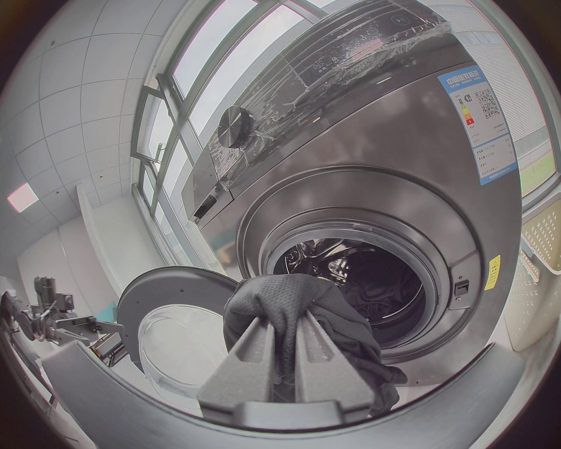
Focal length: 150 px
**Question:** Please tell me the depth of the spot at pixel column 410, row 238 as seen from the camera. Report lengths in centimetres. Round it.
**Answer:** About 14 cm.

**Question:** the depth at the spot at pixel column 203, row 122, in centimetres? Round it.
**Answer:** Somewhere near 122 cm.

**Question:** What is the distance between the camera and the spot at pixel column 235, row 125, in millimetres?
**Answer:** 171 mm or so.

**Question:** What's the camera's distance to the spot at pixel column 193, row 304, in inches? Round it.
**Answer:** Somewhere near 11 in.

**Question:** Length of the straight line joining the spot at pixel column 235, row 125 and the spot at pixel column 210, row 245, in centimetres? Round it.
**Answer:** approx 31 cm

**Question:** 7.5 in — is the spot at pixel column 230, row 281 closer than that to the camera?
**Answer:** no

